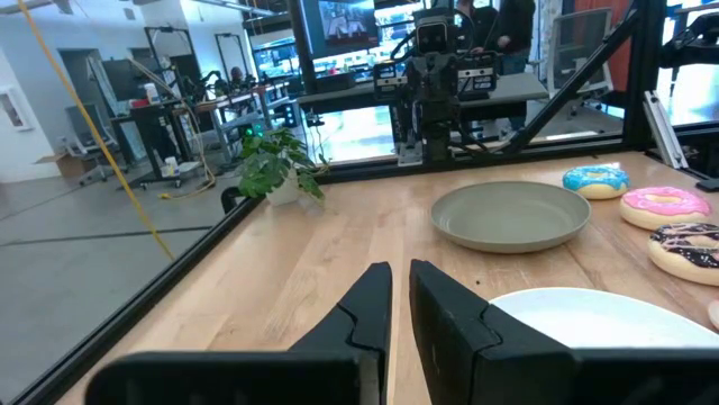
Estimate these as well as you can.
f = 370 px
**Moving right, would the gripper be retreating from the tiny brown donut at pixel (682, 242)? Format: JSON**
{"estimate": false}

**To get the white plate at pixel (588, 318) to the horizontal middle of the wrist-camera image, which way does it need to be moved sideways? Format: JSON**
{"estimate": "left"}

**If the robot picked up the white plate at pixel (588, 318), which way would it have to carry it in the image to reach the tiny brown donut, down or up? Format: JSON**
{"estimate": "up"}

